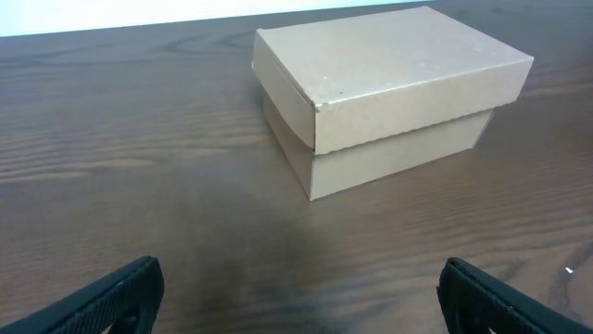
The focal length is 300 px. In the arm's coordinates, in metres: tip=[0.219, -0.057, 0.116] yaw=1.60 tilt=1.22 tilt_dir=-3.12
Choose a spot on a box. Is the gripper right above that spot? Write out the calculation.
Box: at (385, 83)
Spot straight below the gripper: below the picture
Offset right in the picture ≈ 0.061 m
Offset up in the picture ≈ 0.147 m
Picture right, in the arm's axes = (cos(yaw), sin(yaw)) = (cos(1.60), sin(1.60)) = (-0.029, 1.000)
Picture up, in the arm's axes = (-sin(yaw), cos(yaw)) = (-1.000, -0.029)
Move = offset right × picture right + offset up × picture up = 0.061 × (-0.029, 1.000) + 0.147 × (-1.000, -0.029) = (-0.149, 0.057) m
New position = tip + move = (0.219, -0.057) + (-0.149, 0.057) = (0.070, 0.000) m
Length of the move = √((-0.149)² + 0.057²) = 0.160 m
Lined up (within 0.02 m)? 0.160 ≥ 0.02, so no
